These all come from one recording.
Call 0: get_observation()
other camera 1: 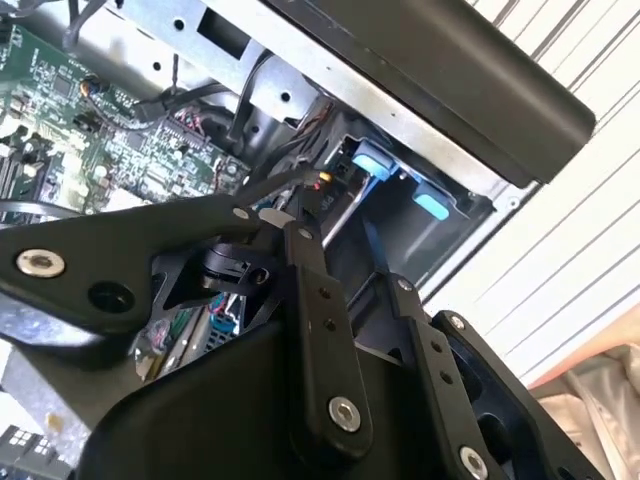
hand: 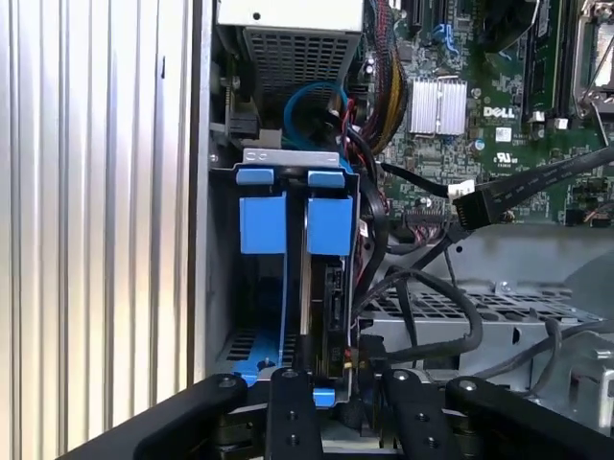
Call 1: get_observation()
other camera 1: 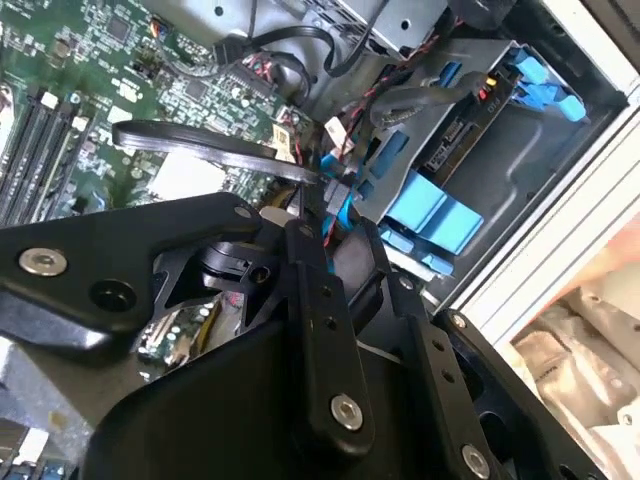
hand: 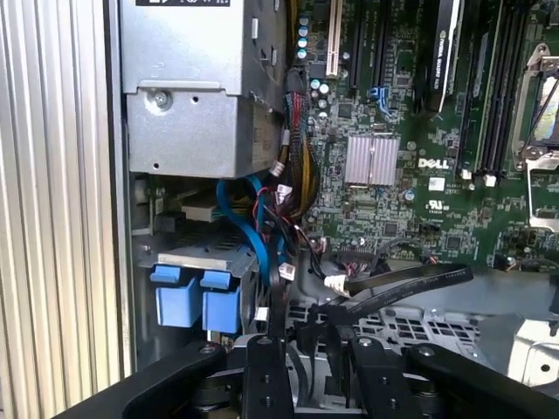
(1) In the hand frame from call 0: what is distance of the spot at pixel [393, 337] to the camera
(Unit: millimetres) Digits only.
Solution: 239
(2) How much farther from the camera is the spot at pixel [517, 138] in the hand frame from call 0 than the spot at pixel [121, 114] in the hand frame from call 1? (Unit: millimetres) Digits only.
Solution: 126
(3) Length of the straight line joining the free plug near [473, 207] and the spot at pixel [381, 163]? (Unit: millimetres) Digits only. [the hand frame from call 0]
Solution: 169
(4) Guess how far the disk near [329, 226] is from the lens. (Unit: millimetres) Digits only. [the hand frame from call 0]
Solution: 176
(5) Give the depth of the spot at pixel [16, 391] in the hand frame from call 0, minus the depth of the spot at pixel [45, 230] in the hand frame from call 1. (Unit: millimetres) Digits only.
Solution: -72
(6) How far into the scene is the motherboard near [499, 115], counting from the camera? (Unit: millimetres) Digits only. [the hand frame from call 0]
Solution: 311
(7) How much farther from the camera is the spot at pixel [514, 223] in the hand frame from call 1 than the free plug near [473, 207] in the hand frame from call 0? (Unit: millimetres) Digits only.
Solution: 162
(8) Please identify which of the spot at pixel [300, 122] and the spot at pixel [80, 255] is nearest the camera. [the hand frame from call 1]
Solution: spot at pixel [300, 122]
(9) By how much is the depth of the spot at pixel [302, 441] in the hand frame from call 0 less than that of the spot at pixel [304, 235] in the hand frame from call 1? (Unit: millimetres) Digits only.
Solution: 247
